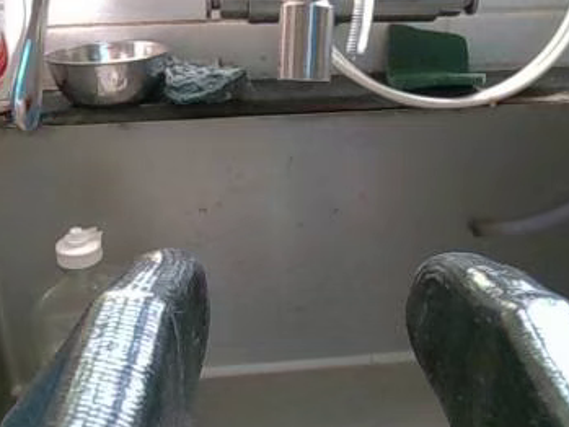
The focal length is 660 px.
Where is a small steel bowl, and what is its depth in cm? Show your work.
Location: (98, 72)
Endpoints: (51, 73), (162, 73)
Span in pixels = 162 - 51 = 111 px
Real span ≈ 7.3 cm
Distance = focal length · real span / span in pixels = 660 · 7.3 / 111 = 43.4 cm
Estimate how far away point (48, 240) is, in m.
0.472
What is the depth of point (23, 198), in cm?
45.6
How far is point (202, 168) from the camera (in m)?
0.464
